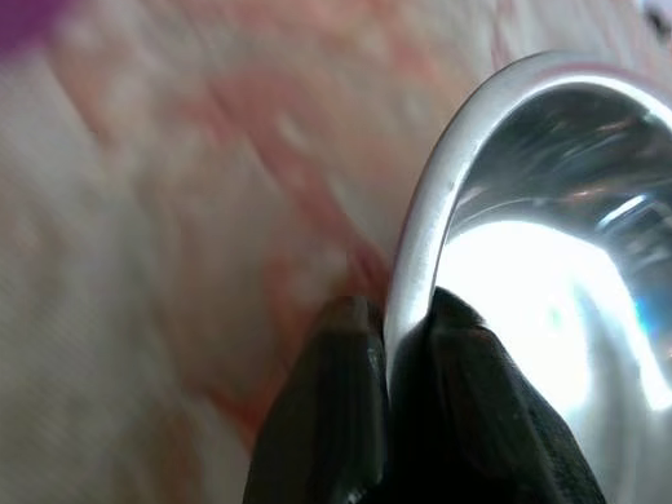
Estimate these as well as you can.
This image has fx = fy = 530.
What's the z-distance of the spot at pixel (589, 22) from the camera? Roughly is fine. Don't use digits.
forty-five centimetres

Roughly how far is the spot at pixel (589, 22) from the spot at pixel (71, 396) in the actual scene? Roughly is fine. Don't use digits.
fifty centimetres

From the camera, how far is the spot at pixel (454, 67)? Roughly is fine. Don't use digits.
twenty-four centimetres

Camera-to-spot at pixel (225, 446) range? Roughly is fine. Don't use digits.
eleven centimetres

In this image, is the spot at pixel (32, 109) over 7 centimetres away from the camera?
yes

At what distance from the camera does the spot at pixel (436, 57) appear? Roughly is fine. Don't use digits.
twenty-four centimetres

